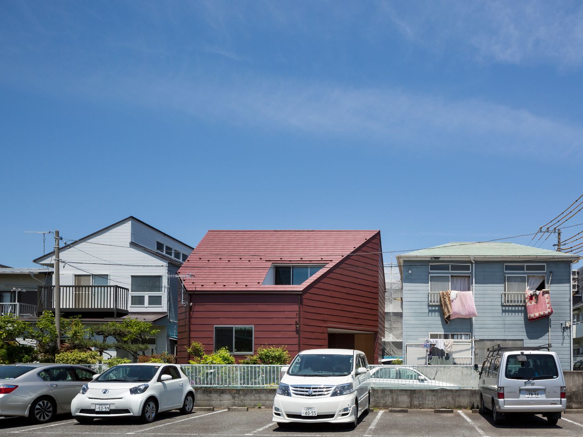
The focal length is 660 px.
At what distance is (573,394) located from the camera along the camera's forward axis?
719 inches

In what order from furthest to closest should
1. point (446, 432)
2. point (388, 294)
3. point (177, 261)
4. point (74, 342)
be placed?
point (388, 294), point (177, 261), point (74, 342), point (446, 432)

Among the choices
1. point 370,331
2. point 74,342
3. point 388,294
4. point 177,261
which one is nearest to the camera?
point 74,342

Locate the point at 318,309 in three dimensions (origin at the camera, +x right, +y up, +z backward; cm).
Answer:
(108, -365, -2663)

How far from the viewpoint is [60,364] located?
55.0 feet

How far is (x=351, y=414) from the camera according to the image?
14079mm

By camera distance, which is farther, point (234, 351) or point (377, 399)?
point (234, 351)

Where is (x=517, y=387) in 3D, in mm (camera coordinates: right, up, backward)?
(4917, -3693, -14471)

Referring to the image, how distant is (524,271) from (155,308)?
18.1m

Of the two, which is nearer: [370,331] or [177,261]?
[370,331]

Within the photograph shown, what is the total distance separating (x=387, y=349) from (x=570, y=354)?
73.7ft

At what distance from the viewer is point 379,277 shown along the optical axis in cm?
3209

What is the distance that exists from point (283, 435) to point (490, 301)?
17.9 m

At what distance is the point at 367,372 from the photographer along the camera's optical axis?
16904 millimetres

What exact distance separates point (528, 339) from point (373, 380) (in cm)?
1215

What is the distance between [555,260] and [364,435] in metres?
18.5

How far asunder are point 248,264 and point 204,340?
4.10m

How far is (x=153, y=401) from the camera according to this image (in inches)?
619

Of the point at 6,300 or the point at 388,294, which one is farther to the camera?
the point at 388,294

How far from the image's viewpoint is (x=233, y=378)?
19941mm

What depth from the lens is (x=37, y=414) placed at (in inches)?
609

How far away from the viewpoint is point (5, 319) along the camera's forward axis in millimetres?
22996

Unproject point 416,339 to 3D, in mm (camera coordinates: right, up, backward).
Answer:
(5459, -5269, -28912)
